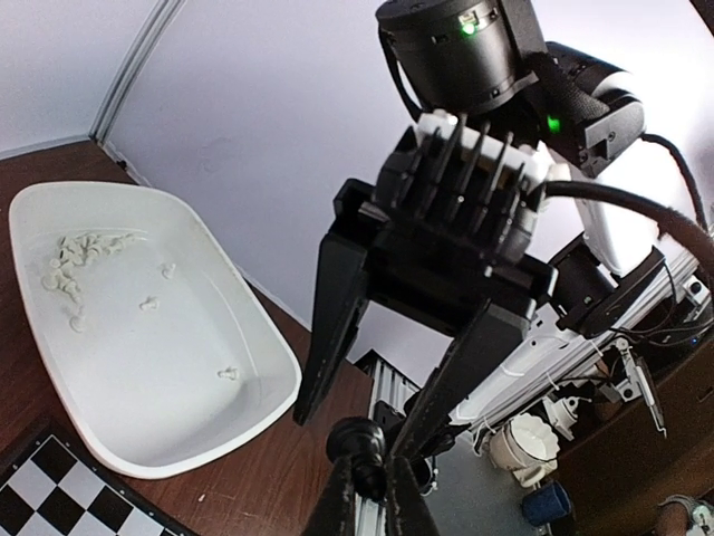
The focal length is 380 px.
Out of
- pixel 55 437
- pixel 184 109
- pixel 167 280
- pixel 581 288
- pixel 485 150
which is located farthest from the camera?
pixel 184 109

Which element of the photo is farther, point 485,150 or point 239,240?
point 239,240

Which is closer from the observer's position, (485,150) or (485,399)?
(485,150)

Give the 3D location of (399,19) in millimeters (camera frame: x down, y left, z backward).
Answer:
(-107, -14, -130)

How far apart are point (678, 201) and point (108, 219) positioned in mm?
930

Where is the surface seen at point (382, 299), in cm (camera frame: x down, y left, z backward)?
(1.1, -0.8, -19.7)

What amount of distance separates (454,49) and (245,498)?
421 millimetres

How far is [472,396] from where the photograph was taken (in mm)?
425

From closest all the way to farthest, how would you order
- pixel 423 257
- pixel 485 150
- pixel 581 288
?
pixel 485 150, pixel 423 257, pixel 581 288

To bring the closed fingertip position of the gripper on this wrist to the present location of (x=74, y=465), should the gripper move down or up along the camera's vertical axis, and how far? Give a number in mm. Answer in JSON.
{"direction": "down", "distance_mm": 105}

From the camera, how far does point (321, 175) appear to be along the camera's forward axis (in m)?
0.602

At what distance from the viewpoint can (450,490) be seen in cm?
56.6

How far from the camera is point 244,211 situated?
25.12 inches

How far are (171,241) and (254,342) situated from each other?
7.90 inches

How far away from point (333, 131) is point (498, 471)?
751 millimetres

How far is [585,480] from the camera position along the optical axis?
211.7cm

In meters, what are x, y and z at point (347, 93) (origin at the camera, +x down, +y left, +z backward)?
(-0.292, 0.030, -0.545)

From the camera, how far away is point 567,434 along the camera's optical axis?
115.0 cm

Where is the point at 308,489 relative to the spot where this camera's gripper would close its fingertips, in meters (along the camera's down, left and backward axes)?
(0.202, 0.071, -0.309)

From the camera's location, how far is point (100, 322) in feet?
1.154

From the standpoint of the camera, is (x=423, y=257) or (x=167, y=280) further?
(x=167, y=280)

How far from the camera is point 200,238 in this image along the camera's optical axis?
0.488 metres

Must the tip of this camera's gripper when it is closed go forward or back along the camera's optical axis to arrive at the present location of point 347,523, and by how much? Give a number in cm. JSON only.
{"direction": "back", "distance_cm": 2.8}

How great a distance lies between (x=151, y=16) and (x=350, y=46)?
0.370 meters

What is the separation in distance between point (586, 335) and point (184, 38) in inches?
29.85

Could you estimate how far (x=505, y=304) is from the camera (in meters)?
0.139

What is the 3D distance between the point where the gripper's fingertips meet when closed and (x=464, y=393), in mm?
59
